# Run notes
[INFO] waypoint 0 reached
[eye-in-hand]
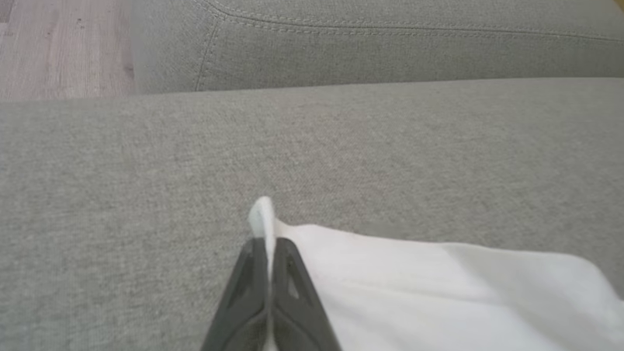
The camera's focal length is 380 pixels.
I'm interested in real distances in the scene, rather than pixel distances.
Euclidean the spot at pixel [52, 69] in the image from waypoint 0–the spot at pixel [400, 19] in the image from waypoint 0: 66.2 cm
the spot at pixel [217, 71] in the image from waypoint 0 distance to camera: 30.3 cm
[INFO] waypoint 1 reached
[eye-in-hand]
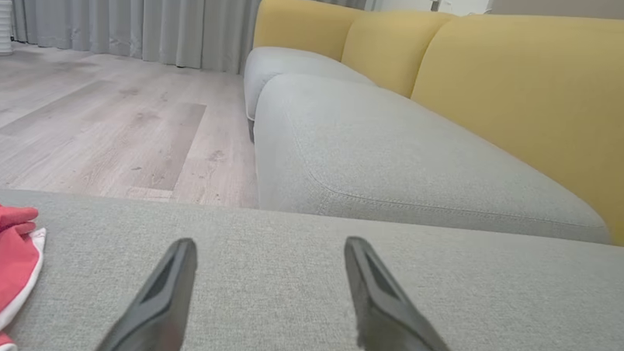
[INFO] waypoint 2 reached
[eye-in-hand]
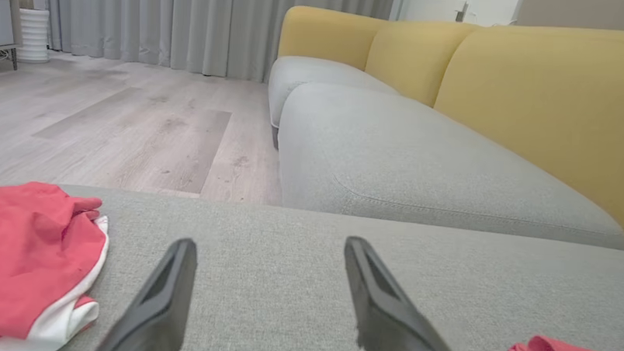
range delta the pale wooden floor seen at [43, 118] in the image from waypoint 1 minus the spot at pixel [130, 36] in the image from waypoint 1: -176.3 cm
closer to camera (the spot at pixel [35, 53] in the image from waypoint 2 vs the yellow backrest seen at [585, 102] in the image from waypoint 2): the yellow backrest seen at [585, 102] in the image from waypoint 2
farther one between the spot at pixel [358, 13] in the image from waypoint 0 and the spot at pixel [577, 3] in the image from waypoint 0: the spot at pixel [577, 3] in the image from waypoint 0
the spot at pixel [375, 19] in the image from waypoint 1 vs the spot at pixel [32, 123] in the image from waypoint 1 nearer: the spot at pixel [32, 123] in the image from waypoint 1
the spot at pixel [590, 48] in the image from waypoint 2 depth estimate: 98.9 cm
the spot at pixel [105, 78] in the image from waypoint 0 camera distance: 70.1 cm
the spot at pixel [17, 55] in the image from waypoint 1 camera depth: 261.8 cm
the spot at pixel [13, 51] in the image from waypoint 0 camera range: 69.1 cm
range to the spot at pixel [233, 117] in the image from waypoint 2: 222.2 cm
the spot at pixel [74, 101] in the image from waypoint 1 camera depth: 184.6 cm
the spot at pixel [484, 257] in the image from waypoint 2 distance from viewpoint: 37.9 cm
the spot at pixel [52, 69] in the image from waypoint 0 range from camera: 68.4 cm
